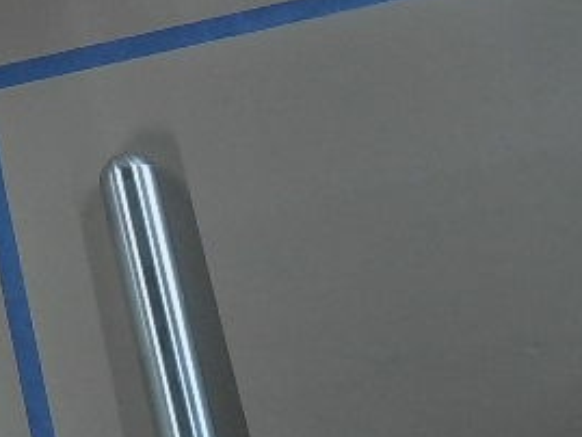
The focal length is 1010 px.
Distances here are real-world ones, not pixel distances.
how far the point at [526, 3] from the point at [384, 122]
=> 7.8 centimeters.
For this image, determine the depth of the point at [384, 122].
=> 43.4 centimeters.
What's the depth of the point at [526, 3] in this frame?
=> 44.4 centimeters.
